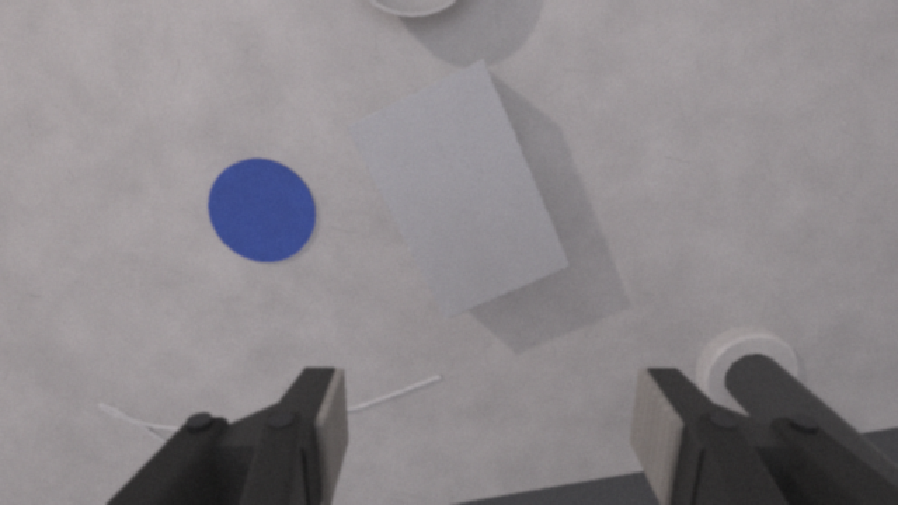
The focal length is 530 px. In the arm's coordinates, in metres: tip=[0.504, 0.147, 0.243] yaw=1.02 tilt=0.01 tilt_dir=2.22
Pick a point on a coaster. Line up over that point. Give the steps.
Coaster: pixel (261, 209)
Spot straight below the gripper: (460, 182)
Gap right in the picture ≈ -0.176 m
Gap up in the picture ≈ -0.036 m
Picture right, in the arm's axes = (cos(yaw), sin(yaw)) = (cos(1.02), sin(1.02)) = (0.523, 0.852)
Picture up, in the arm's axes = (-sin(yaw), cos(yaw)) = (-0.852, 0.523)
Move = gap right · picture right + gap up · picture up = -0.176 · (0.523, 0.852) + (-0.036) · (-0.852, 0.523) = (-0.061, -0.169) m
New position = tip + move = (0.504, 0.147) + (-0.061, -0.169) = (0.443, -0.022) m
Length of the move = √((-0.061)² + (-0.169)²) = 0.180 m
Lined up to begin with (within 0.02 m)? 0.180 ≥ 0.02, so no
